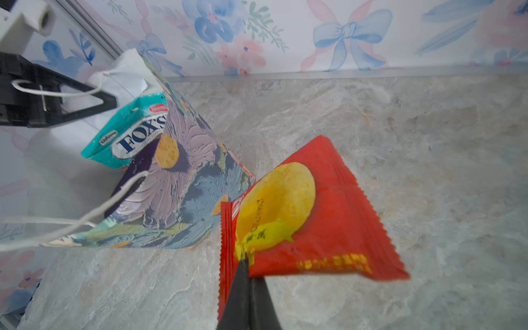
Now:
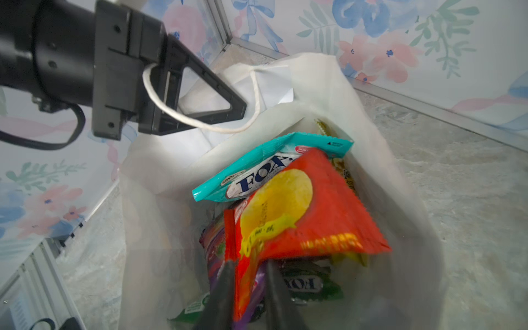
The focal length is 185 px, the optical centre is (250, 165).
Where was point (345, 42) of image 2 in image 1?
[218, 52]
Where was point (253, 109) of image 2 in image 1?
[122, 99]
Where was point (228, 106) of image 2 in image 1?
[101, 102]
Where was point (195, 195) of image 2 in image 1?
[80, 152]
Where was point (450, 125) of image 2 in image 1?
[300, 79]
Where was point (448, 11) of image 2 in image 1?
[255, 13]
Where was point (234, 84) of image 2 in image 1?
[100, 86]
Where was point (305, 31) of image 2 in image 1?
[191, 55]
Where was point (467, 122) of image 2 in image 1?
[310, 74]
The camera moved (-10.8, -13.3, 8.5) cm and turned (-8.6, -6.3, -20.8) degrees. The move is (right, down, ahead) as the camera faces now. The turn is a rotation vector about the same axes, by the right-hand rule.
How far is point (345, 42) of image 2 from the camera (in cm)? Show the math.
In image 1: (218, 52)
Lens distortion: small, but non-square pixels can throw off triangulation
Depth ≈ 38.4 cm
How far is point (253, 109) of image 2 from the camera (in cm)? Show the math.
In image 1: (122, 99)
Lens distortion: small
Corrected for the turn = (122, 99) rotated by (8.6, 6.3, 20.8) degrees = (177, 32)
Parallax in y = 32 - 109 = -77 px
Pixels from centre = 32 - 165 = -133 px
Depth = (focal length * move down - pixels from centre * move ahead) / parallax = (185 * (-13.3) - (-133) * 8.5) / (-77) = (-2460.5 - (-1130.5)) / (-77) = -1330 / (-77) = 17.3 cm
